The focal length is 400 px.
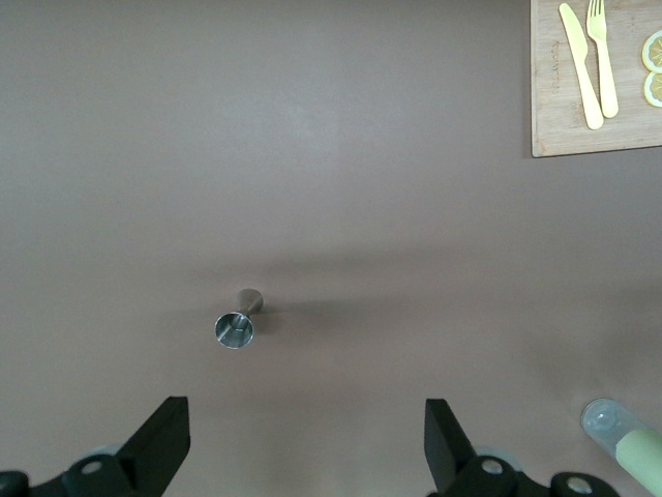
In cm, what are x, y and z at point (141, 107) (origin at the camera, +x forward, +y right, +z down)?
(54.4, -26.5, -19.9)

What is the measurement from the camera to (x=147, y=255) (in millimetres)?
585

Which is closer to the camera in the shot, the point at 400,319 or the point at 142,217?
the point at 142,217

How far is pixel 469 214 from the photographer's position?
0.598 m

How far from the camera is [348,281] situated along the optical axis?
1.997ft

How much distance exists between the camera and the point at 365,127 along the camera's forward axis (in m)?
0.565

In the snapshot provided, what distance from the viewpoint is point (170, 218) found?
576 millimetres

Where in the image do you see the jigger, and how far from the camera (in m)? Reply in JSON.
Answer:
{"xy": [239, 322], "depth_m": 0.512}

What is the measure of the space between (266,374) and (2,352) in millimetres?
398

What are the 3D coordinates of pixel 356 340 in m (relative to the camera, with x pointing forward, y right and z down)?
(0.629, 0.034, 0.136)

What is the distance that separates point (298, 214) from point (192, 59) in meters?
0.252

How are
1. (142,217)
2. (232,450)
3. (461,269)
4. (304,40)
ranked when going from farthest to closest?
1. (232,450)
2. (461,269)
3. (142,217)
4. (304,40)

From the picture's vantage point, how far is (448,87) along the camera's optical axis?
22.02 inches

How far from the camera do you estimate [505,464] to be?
0.348 ft

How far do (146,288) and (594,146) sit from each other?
68.8 centimetres

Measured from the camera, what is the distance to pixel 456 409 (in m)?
0.662

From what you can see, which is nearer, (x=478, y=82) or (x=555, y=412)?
(x=478, y=82)

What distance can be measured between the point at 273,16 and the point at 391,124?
0.213m
